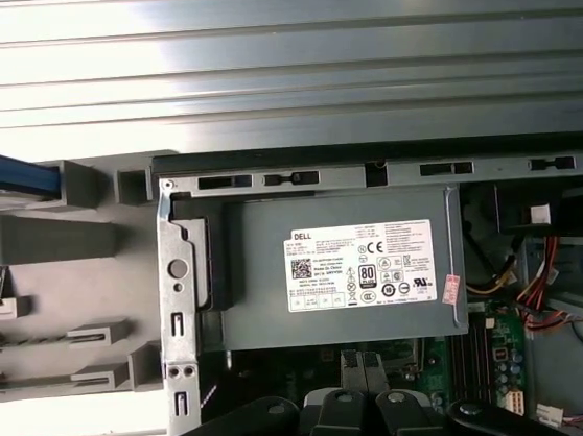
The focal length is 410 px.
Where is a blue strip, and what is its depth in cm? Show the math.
Location: (24, 177)
Opposite edges: (27, 192), (32, 163)
Size in pixels = sqrt((32 - 27)^2 + (192 - 163)^2) = 29 px
Physical size ≈ 2.3 cm
Depth = focal length * physical size / size in pixels = 410 * 2.3 / 29 = 32.5 cm
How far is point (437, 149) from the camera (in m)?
0.209
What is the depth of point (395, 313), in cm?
21.5
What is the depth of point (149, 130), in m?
0.378
